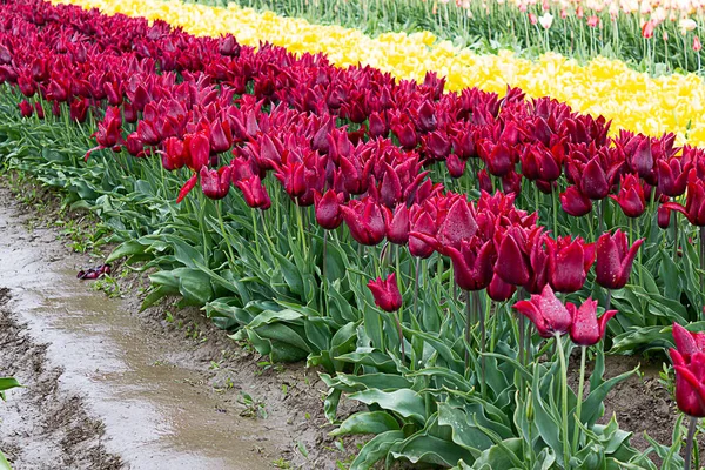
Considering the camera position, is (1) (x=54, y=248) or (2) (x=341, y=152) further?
(1) (x=54, y=248)

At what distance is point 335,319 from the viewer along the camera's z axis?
331cm

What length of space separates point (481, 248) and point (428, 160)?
5.52 ft

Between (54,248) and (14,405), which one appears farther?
(54,248)

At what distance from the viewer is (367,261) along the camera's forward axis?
3.54m

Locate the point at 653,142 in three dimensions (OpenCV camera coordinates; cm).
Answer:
(116, -36, 330)

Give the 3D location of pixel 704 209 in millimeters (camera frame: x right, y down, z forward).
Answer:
(1068, -77, 2604)

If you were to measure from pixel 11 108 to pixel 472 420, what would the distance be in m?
5.90

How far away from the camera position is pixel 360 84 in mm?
4816

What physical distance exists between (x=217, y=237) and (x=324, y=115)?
2.58 feet

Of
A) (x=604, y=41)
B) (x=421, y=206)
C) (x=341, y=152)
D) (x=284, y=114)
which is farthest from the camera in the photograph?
(x=604, y=41)

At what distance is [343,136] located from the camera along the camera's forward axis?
3.28 meters

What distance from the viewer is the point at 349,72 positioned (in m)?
5.46

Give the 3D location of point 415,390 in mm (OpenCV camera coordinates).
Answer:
(198, 489, 2695)

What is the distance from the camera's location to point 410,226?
256 cm

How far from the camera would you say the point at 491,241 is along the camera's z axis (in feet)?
7.09

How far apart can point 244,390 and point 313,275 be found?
0.53m

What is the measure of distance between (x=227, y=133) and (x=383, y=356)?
1.36 m

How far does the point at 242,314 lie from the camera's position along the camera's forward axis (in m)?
3.52

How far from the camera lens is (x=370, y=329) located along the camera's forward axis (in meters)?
2.95

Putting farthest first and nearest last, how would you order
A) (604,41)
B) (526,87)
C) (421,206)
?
(604,41), (526,87), (421,206)

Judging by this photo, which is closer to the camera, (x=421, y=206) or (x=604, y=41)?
(x=421, y=206)

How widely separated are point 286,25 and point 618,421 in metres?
8.39
